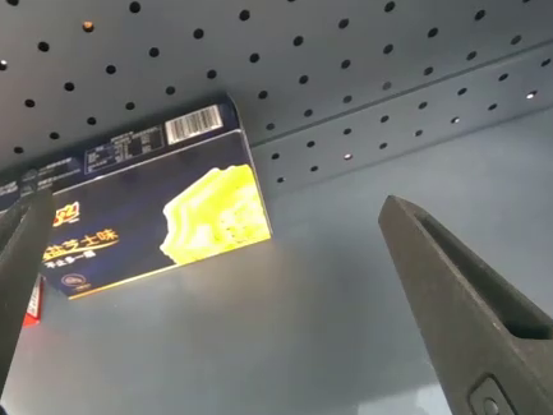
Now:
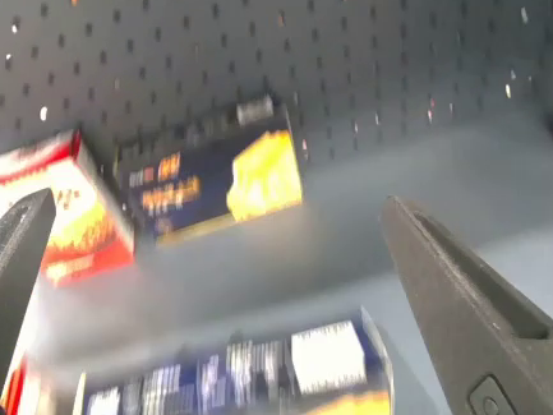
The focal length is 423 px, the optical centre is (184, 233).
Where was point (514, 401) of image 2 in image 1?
on the gripper
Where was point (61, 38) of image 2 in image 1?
out of view
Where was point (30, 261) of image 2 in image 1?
on the gripper
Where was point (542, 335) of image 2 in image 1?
on the gripper
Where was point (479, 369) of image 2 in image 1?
on the gripper
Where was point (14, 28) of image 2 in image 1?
out of view
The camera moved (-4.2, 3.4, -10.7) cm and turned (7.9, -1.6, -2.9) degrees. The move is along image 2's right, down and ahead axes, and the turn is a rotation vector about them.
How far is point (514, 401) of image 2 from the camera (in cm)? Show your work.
In image 1: it moves with the camera, so can't triangulate
Depth ≈ 6.9 cm
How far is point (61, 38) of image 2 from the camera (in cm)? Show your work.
In image 1: out of view, so can't triangulate
Depth ≈ 28.9 cm
